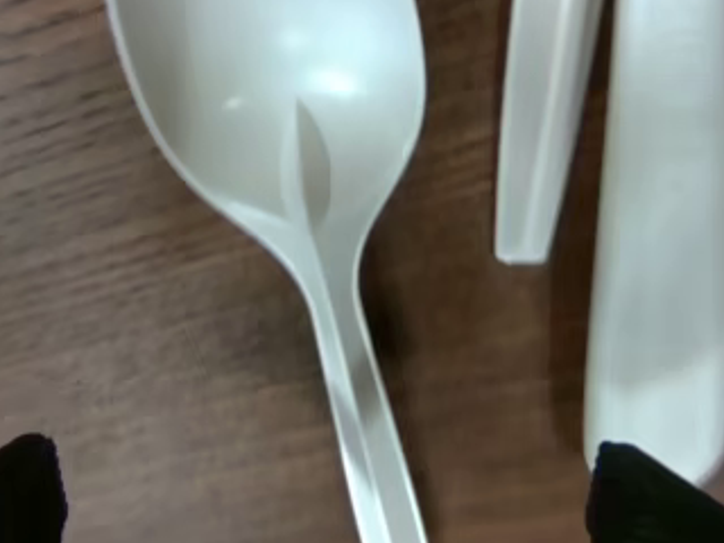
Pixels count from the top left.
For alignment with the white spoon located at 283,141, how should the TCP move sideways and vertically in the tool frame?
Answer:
Correction is 5 mm to the left and 38 mm up.
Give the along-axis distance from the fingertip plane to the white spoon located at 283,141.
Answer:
About 22 mm, forward only.
